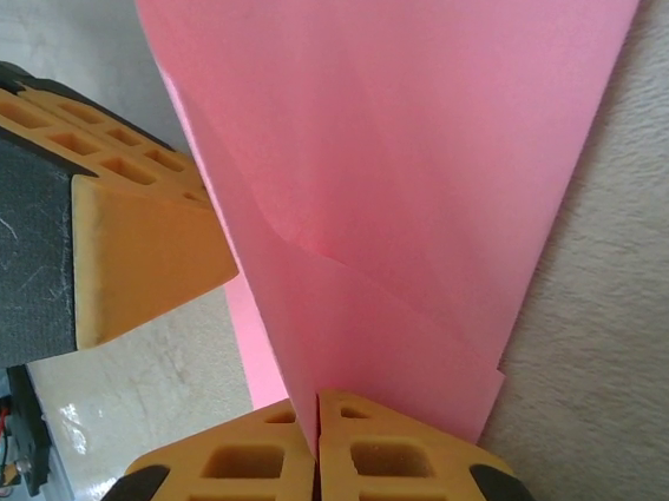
Operator: Give me the range from the camera to point (568, 277).
Robot: About 64 mm
Operator: How much distance separates the camera from point (196, 389)?
Robot: About 147 mm
Operator: what is distance of point (133, 255) to the camera
Robot: About 89 mm
Operator: Under 100 mm from the camera, point (321, 1)?
Robot: Yep
Operator: How far off is point (234, 390) from whoever took this picture?
Robot: About 130 mm
Operator: Report the depth value at point (531, 244).
Robot: About 67 mm
Operator: Please estimate how far point (568, 277) lies from point (196, 389).
Robot: About 120 mm
